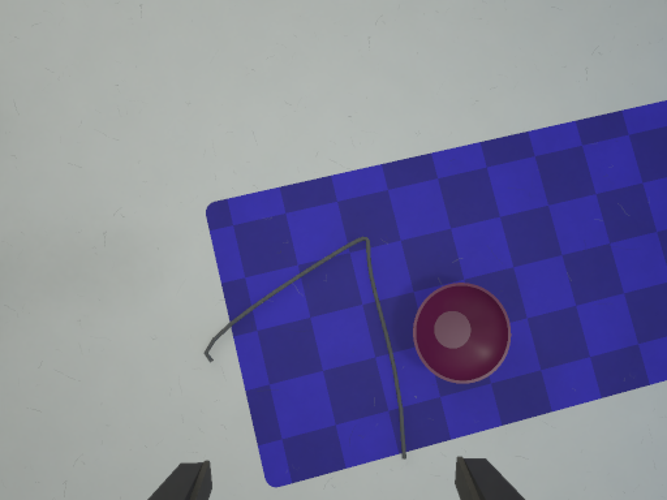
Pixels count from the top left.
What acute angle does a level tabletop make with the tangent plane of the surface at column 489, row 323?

~43 degrees.

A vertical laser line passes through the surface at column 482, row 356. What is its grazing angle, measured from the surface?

~45 degrees.

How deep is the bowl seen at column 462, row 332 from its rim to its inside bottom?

~29 millimeters.

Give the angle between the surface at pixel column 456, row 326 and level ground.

~0 degrees.

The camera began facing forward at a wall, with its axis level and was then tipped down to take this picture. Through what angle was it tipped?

~85 degrees.

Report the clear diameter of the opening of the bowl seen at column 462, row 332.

~91 millimeters.

